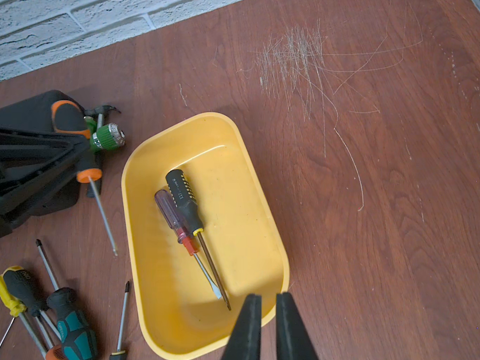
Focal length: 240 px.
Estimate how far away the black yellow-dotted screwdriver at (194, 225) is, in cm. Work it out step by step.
Real size ≈ 18.6 cm
Endpoints: (171, 170), (231, 308)
Apparent size = √((231 − 171)² + (308 − 170)²) = 150 px
Depth = focal length × real size ÷ apparent size = 240 × 18.6 ÷ 150 = 29.8 cm
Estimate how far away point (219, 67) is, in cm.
43.3
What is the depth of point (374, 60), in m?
0.375
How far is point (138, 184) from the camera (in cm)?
32.2
